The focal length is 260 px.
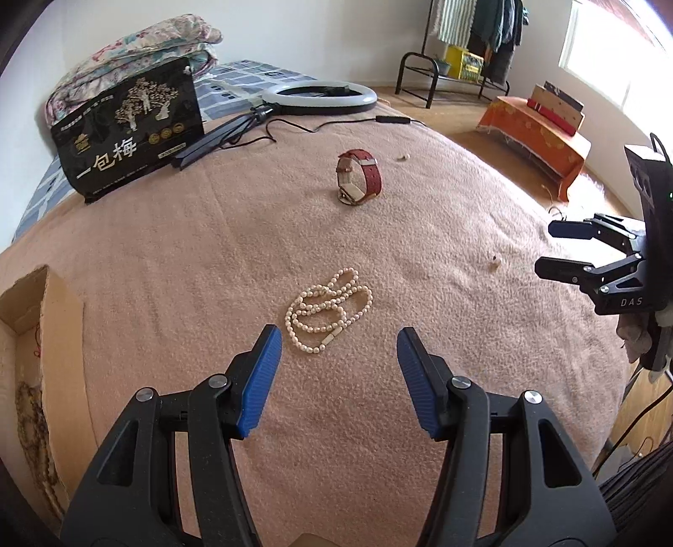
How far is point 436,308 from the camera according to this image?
201 mm

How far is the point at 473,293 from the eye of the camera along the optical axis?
0.213 meters

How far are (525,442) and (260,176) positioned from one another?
0.328 metres

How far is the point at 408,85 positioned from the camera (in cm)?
175.7

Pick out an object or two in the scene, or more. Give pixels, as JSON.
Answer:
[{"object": "white pearl necklace", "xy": [328, 311]}, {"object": "black printed bag", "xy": [130, 130]}, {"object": "cardboard box", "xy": [50, 319]}, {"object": "red-strapped watch", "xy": [360, 177]}]

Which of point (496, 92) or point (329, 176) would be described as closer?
point (329, 176)

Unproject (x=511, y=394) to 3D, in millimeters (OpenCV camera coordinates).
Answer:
(140, 104, 155)

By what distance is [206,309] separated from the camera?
18.4 centimetres

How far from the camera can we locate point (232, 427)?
2.38 inches

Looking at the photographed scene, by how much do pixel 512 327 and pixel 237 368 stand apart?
0.227m

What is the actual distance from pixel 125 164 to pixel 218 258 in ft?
0.817

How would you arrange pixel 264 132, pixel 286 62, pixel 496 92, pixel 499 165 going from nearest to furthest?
pixel 264 132 → pixel 499 165 → pixel 286 62 → pixel 496 92

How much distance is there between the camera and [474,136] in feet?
4.243

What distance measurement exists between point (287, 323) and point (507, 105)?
169.4cm

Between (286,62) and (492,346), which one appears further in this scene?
(286,62)

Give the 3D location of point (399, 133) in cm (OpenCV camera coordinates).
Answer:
(10.7, -22.5, 39.7)

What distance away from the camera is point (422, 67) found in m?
1.502

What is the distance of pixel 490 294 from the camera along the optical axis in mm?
213
